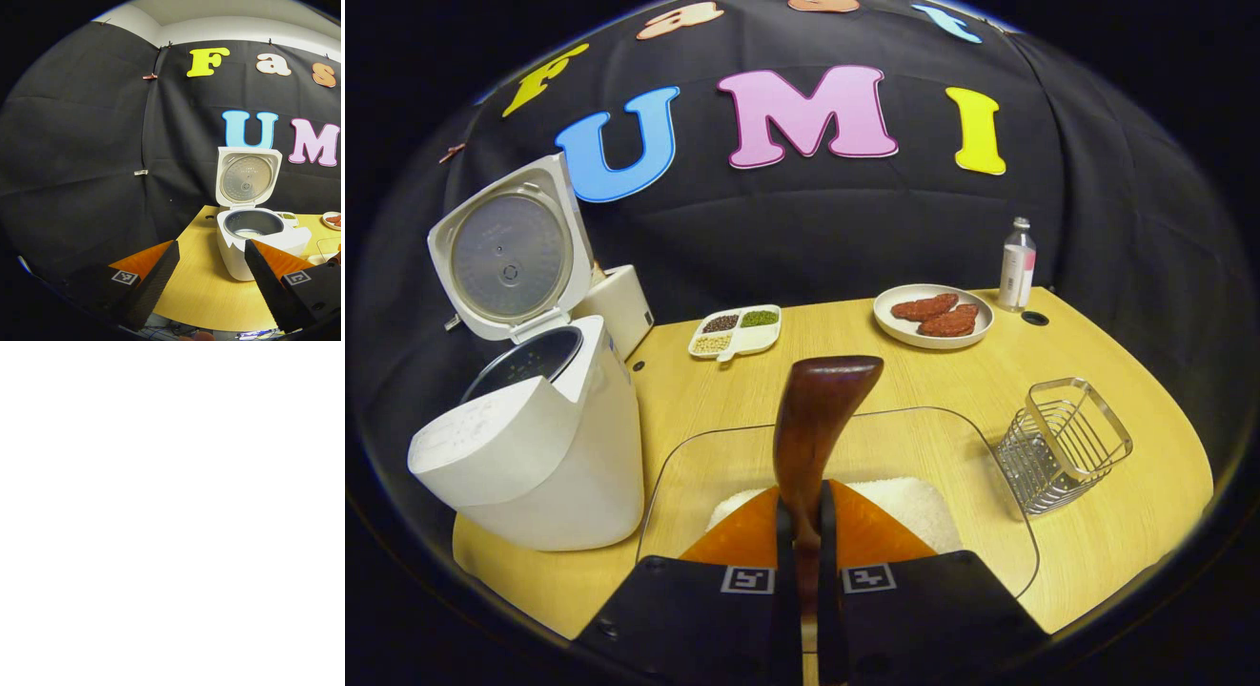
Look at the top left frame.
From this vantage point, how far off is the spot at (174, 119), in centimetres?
About 90.8 cm from the camera.
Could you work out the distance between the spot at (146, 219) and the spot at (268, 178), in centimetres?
85.6 cm or so.
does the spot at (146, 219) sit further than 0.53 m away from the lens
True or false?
true
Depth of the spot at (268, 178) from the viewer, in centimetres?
It's roughly 46.4 cm from the lens.
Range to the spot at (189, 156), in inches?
Estimated at 36.1 in.
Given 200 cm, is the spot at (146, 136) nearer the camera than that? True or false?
true
